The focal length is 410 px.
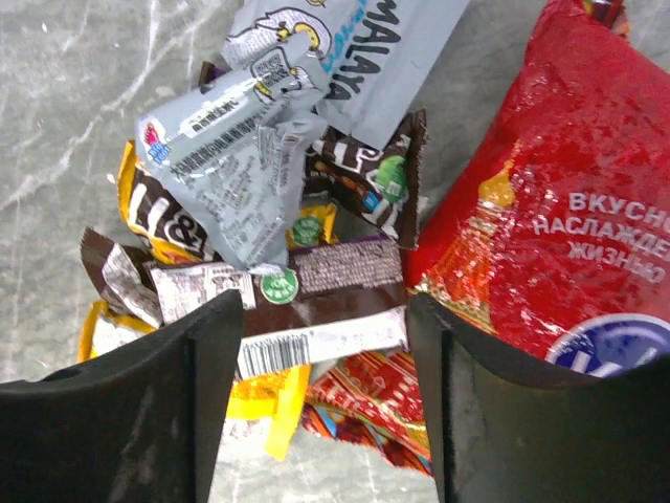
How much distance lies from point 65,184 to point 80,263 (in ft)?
0.14

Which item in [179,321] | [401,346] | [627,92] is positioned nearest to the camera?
[179,321]

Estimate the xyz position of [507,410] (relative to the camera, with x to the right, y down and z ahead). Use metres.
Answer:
(0.026, 0.025, 0.064)

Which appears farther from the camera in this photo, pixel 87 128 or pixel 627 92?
pixel 87 128

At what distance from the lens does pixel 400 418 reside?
0.639 feet

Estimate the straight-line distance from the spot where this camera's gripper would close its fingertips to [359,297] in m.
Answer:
0.04

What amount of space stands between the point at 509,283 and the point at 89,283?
8.73 inches

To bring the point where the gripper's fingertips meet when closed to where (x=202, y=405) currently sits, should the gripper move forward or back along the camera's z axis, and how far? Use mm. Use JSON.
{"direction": "back", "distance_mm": 46}

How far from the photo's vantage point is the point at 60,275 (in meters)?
0.23

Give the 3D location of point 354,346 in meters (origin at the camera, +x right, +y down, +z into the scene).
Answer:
(0.005, 0.044, 0.185)

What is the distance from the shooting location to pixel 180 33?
198 millimetres

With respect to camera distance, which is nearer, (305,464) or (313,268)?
(313,268)

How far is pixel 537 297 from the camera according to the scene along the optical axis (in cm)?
17.4

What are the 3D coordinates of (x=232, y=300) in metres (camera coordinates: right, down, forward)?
(-0.036, 0.017, 0.136)

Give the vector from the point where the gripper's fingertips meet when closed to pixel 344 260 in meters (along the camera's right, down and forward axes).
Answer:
(0.004, -0.012, 0.036)

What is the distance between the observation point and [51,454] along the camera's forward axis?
5.5 centimetres

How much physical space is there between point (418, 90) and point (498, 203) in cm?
7.2

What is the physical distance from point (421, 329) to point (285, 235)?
74 millimetres

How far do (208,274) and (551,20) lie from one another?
0.18 meters

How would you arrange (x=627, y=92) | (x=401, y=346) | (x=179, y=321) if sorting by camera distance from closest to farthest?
(x=179, y=321) < (x=627, y=92) < (x=401, y=346)

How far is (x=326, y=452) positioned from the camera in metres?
0.26

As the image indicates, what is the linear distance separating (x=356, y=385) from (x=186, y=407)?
0.407 feet

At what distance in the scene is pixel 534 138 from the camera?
16.9cm

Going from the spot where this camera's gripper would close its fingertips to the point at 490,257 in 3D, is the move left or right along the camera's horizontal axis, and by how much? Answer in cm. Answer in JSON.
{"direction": "right", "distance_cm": 6.8}

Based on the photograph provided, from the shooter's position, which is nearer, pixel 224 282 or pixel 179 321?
pixel 179 321

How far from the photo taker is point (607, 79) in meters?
0.16

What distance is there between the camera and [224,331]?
0.12m
